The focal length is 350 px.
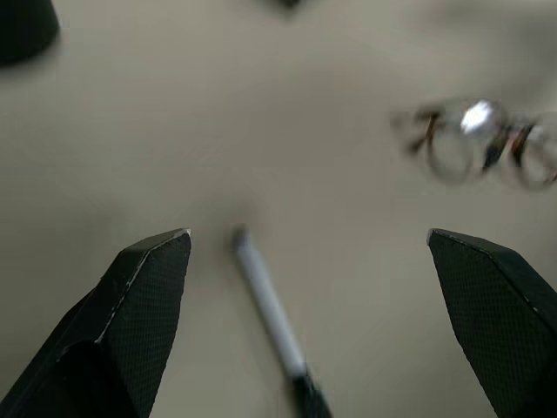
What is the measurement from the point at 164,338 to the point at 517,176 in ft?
0.832

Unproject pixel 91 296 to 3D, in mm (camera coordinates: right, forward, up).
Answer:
(-35, 63, -16)

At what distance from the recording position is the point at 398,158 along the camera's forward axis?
0.214 m

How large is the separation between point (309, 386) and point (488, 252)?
0.356 feet

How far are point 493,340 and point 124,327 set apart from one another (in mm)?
73

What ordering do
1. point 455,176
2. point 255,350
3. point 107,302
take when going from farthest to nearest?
point 455,176 > point 255,350 > point 107,302

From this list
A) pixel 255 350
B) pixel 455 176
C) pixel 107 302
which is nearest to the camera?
pixel 107 302

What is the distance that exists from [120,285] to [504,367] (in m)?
0.077

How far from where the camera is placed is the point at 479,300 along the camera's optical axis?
7.6 cm

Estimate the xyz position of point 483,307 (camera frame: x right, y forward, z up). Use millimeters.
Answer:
(45, 74, -21)

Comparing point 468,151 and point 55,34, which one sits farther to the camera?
point 468,151

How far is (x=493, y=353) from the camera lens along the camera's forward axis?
0.070m

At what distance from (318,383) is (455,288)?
0.095 m

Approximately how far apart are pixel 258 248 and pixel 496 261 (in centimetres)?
11.5

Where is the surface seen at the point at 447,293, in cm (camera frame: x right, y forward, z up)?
(4.5, 9.0, -2.2)

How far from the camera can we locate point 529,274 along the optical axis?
0.222 feet

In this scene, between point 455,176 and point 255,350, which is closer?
point 255,350

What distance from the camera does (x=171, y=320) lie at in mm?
83

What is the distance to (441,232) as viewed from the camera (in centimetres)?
9.7

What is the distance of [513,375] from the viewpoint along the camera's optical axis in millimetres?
65

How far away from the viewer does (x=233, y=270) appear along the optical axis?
16.4 centimetres

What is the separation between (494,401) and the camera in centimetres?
7.0
